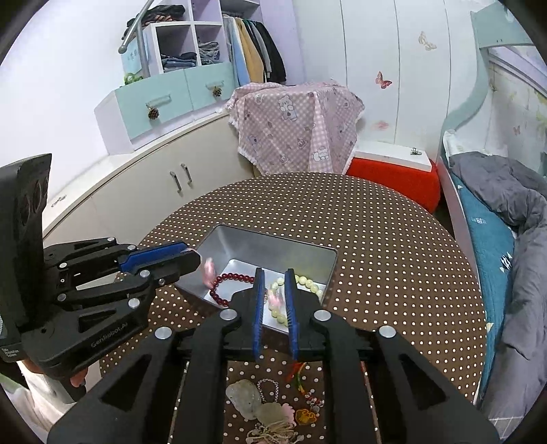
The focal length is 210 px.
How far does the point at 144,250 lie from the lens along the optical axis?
136 mm

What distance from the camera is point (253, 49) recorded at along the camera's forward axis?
0.96m

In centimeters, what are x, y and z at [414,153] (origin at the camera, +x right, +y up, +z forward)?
(99.2, 48.8, 117.3)

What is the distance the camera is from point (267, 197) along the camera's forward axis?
1.284 feet

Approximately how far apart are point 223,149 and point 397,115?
1228mm

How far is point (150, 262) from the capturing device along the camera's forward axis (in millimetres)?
127

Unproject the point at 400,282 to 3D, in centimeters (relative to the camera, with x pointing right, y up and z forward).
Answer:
(15.5, -7.3, 21.6)

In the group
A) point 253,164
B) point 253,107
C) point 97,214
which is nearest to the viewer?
point 97,214

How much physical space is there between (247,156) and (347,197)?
865 mm

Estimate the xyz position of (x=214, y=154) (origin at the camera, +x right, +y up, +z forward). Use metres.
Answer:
(-0.281, 0.335, 0.969)

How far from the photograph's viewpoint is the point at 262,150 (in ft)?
3.60

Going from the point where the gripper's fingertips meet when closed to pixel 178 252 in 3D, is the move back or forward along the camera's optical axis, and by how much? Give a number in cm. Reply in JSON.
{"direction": "forward", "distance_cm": 2.8}

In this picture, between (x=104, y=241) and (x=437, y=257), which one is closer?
(x=104, y=241)

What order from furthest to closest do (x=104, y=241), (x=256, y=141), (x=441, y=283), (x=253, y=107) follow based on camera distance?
(x=256, y=141)
(x=253, y=107)
(x=441, y=283)
(x=104, y=241)

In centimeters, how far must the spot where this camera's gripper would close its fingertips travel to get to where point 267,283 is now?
12.2

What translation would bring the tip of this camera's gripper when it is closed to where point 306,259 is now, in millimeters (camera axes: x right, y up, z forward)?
(34, -2, 87)

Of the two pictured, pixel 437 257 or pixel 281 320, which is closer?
pixel 281 320

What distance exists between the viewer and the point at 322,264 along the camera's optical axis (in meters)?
0.21

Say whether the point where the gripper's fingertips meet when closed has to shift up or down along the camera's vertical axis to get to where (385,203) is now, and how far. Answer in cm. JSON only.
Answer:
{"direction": "up", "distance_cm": 7.1}

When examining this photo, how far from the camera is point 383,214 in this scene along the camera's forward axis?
31.2 centimetres

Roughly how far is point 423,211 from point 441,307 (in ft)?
0.61

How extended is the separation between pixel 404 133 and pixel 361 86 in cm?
46.4

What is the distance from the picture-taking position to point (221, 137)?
0.98 m

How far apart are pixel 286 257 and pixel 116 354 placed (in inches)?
10.08

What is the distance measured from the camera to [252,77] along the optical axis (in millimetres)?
1038

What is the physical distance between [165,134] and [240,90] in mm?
472

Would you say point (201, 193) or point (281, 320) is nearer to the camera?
point (281, 320)
